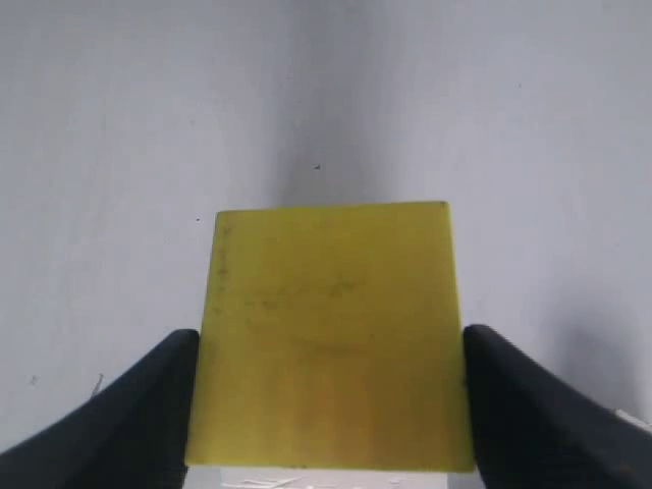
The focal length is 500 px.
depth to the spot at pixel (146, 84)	33.6 cm.
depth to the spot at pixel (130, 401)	8.2 cm.
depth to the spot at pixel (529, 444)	8.1 cm.
